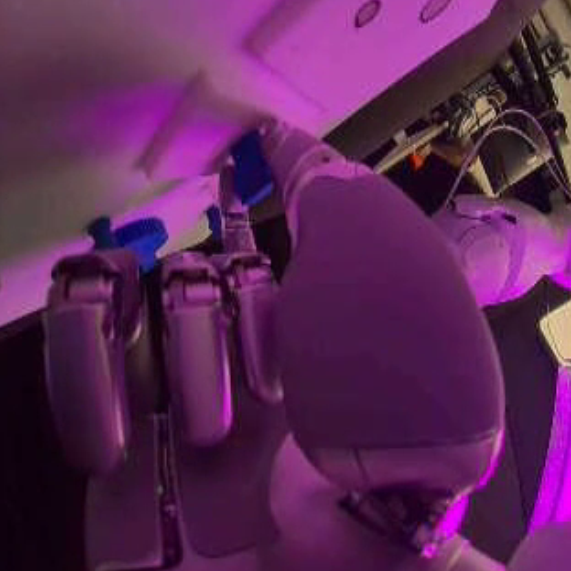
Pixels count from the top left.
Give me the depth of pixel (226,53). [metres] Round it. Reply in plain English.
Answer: From the viewpoint of this photo, pixel (226,53) is 0.07 m away.
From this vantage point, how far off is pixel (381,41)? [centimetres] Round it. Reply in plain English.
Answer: The distance between the lens and pixel (381,41) is 9 cm.
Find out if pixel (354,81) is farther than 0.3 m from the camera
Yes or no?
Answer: No.
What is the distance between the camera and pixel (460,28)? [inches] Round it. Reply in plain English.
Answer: Pixel (460,28) has a depth from the camera of 4 in.
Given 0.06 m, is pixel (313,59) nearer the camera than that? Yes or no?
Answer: No.
